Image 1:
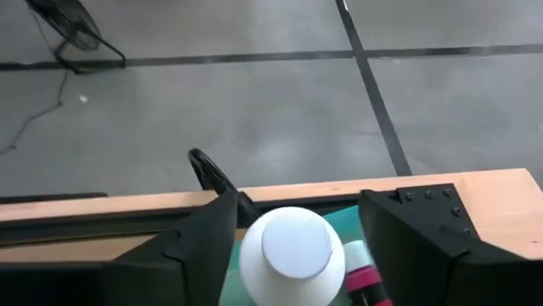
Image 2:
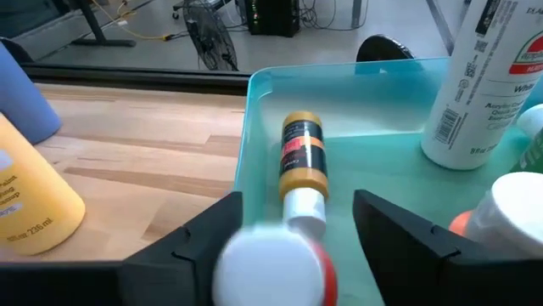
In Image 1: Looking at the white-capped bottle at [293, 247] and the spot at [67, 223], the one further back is the spot at [67, 223].
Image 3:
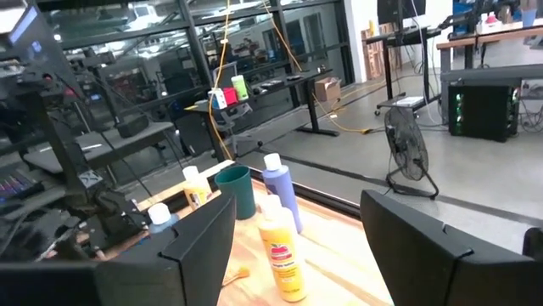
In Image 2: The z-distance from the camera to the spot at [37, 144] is 11.0 in.
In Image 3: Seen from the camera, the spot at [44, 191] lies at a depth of 38.3 in.
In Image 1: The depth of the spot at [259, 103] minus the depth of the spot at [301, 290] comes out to 54.9 in.
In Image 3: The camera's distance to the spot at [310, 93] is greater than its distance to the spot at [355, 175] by 42.4 in.
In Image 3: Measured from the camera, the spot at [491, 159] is 83.9 in away.
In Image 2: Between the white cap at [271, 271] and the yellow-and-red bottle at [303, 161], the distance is 5.1 in.
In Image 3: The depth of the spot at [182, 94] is 148.1 in.
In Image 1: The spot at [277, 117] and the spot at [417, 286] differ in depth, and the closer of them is the spot at [417, 286].
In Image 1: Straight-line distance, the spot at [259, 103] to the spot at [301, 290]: 56.6 in.
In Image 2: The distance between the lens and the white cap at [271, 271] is 2.4 in.
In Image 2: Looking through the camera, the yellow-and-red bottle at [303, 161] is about 7.4 in away.
